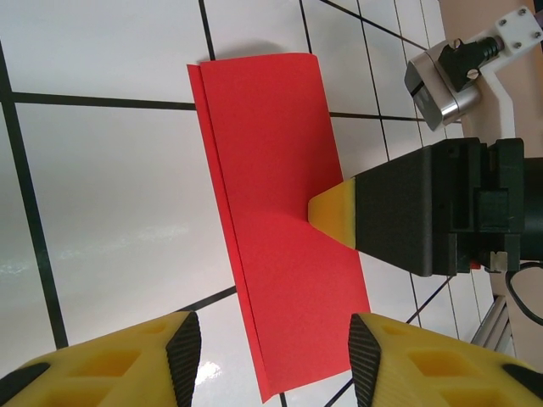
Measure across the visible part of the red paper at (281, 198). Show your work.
Physical span ≈ 20.0 cm
Edge pixels: (251, 57), (320, 379)
Span in the image = √((320 − 251)² + (379 − 57)²) = 329 px
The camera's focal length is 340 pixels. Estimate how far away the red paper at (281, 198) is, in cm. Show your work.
Depth = focal length × physical span / span in the image = 340 × 20.0 / 329 = 20.7 cm
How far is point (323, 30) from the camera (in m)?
0.277
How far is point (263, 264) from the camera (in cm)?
19.4
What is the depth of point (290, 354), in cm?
19.9
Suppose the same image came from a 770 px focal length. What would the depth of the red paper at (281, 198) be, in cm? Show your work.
Depth = focal length × physical span / span in the image = 770 × 20.0 / 329 = 46.8 cm
